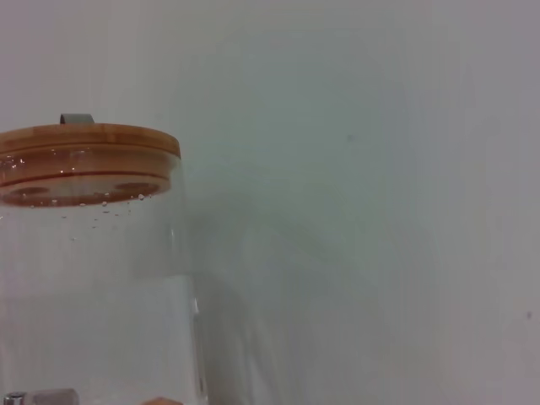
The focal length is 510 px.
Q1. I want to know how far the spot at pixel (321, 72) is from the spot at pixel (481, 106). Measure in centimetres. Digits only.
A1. 13

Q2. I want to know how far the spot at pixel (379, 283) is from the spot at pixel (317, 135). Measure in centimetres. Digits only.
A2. 13

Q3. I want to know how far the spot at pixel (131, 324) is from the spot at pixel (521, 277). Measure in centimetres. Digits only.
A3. 27

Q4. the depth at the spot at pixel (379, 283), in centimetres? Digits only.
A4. 41

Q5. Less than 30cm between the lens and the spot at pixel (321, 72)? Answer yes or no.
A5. no

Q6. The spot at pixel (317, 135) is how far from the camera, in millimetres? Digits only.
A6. 439

